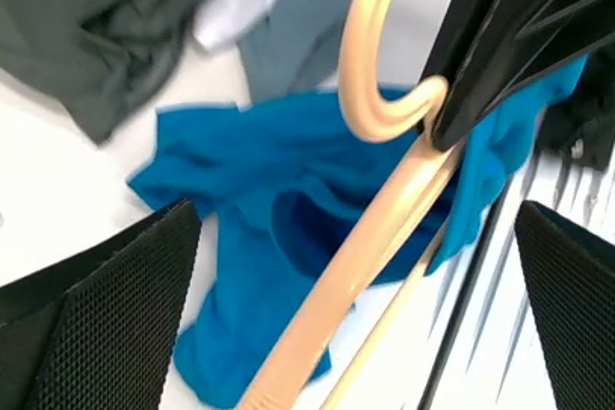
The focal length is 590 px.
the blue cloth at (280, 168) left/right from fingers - 65 mm left.
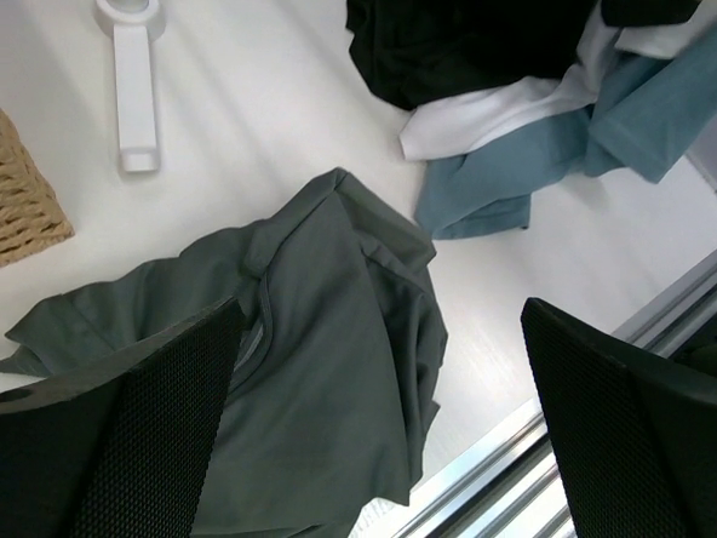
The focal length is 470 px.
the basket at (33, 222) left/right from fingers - 252 mm left.
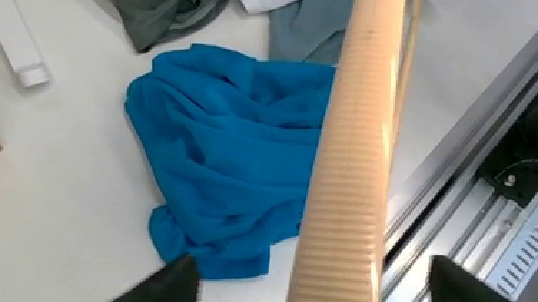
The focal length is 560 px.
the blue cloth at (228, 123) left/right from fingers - 79 mm left.
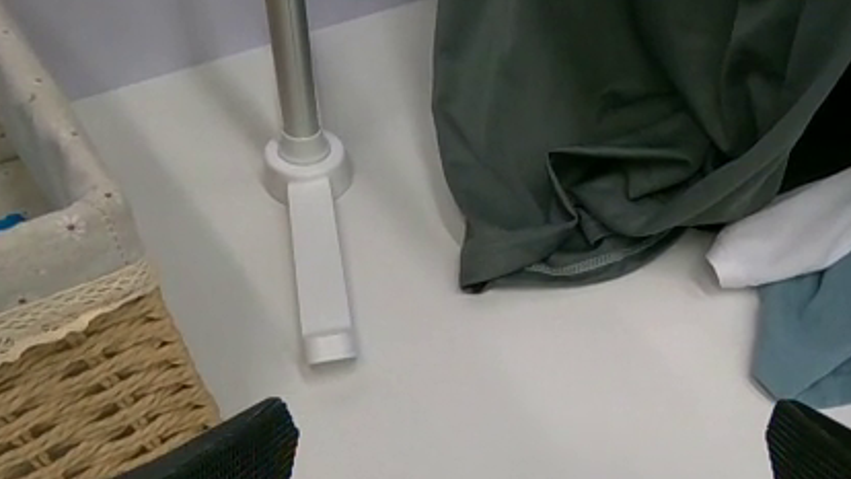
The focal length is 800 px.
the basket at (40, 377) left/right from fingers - 197 mm left.
